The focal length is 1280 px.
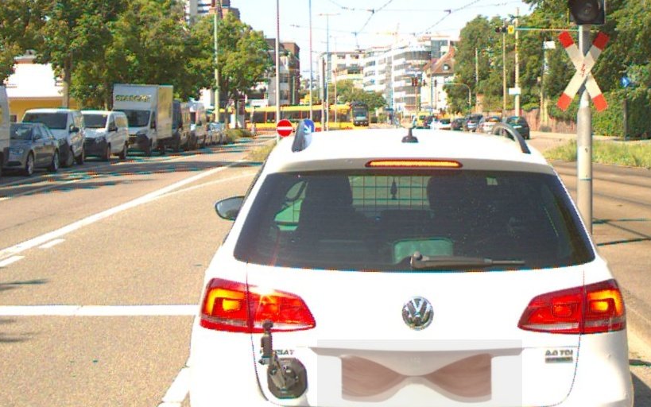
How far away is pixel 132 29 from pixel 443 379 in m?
62.6

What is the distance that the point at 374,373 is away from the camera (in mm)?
4608

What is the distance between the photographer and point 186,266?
1322 centimetres

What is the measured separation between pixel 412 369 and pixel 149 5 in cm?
6898

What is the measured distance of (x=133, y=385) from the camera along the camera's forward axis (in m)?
7.47

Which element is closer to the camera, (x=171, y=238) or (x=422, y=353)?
(x=422, y=353)

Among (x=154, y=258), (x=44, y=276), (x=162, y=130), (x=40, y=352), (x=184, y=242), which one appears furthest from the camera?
(x=162, y=130)

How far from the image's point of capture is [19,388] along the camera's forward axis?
7350 millimetres

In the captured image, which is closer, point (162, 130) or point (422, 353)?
point (422, 353)

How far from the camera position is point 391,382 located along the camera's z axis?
436cm

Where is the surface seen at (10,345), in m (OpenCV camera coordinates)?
(-2.10, 0.90, 8.80)

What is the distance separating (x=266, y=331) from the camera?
4.51 meters

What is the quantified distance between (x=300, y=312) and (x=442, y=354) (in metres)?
0.51

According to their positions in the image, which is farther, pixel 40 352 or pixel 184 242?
pixel 184 242

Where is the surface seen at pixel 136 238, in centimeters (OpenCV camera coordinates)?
(-237, 42, 1632)

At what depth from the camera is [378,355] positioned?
14.6 ft

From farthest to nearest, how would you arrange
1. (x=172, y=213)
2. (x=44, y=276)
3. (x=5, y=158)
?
(x=5, y=158) → (x=172, y=213) → (x=44, y=276)

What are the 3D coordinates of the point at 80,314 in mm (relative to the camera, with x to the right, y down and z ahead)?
(-1897, 812, 10156)

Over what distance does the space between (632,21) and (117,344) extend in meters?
46.3

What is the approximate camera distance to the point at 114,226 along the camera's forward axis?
717 inches

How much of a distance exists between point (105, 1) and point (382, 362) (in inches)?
2087

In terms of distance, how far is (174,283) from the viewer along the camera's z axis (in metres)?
11.9

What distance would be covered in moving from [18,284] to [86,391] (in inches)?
192
